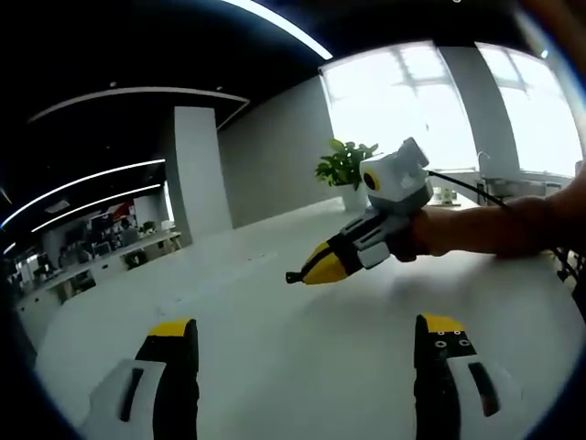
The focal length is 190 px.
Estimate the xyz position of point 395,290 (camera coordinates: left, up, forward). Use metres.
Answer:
(-0.122, -0.077, 0.227)

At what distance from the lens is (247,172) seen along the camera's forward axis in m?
3.206

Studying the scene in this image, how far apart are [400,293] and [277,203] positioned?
2.905 m

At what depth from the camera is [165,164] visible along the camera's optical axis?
2318 millimetres

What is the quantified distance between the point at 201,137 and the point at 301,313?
291.5 centimetres

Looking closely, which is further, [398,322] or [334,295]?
[334,295]

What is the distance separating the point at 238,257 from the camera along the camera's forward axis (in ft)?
1.683

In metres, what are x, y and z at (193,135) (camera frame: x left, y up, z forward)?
(1.533, 1.354, 2.189)

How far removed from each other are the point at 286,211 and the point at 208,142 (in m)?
1.612

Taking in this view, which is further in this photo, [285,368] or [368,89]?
[368,89]

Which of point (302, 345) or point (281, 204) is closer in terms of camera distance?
point (302, 345)

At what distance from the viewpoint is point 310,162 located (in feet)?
8.369

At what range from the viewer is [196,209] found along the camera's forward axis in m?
2.349

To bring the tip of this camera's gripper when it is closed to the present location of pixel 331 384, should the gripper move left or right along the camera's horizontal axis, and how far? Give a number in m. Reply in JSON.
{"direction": "right", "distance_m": 0.026}

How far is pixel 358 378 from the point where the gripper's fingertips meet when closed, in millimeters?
81

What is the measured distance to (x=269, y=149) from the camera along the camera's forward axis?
2.833m

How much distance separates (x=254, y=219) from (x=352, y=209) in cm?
272.1

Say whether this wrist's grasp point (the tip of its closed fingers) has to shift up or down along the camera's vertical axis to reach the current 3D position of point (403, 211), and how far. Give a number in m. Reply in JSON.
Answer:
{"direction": "up", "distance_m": 0.072}

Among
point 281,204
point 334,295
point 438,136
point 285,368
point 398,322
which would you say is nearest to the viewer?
point 285,368

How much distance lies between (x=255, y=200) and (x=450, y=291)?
329.3cm

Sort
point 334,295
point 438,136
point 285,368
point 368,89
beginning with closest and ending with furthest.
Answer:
point 285,368 < point 334,295 < point 438,136 < point 368,89

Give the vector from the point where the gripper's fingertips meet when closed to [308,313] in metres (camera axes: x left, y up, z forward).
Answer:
(-0.010, -0.049, 0.100)

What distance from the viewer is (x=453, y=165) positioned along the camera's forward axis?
164.1 cm

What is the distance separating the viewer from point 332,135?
7.494 feet

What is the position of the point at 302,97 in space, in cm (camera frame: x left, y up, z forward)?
(-0.4, 190.5, 230.4)

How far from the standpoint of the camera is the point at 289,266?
38.6 cm

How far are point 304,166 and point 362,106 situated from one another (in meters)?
1.162
